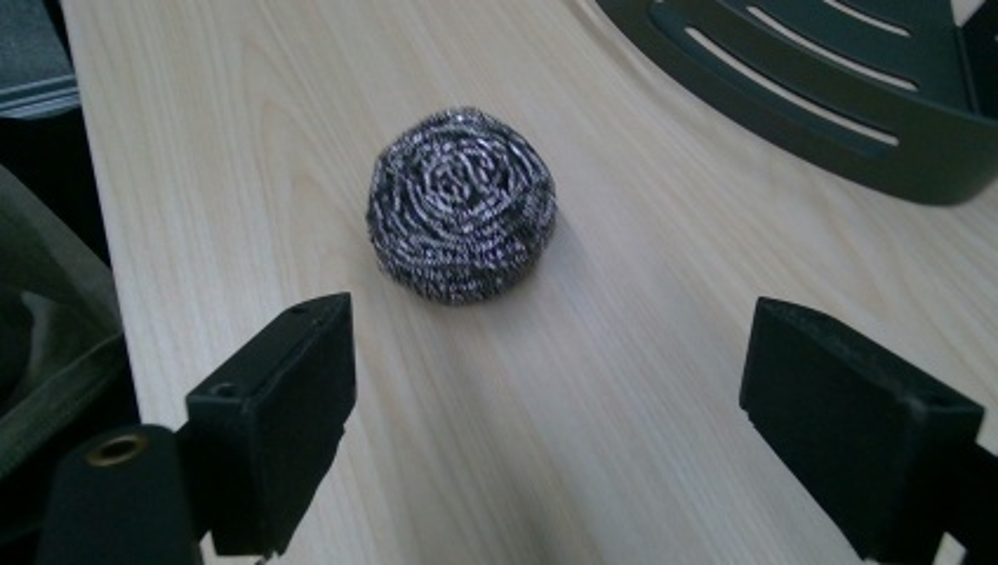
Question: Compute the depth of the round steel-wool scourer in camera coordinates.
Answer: roughly 153 mm

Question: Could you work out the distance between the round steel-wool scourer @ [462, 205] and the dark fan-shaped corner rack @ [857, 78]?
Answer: roughly 151 mm

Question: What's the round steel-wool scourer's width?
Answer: roughly 59 mm

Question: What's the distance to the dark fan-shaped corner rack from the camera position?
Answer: roughly 182 mm

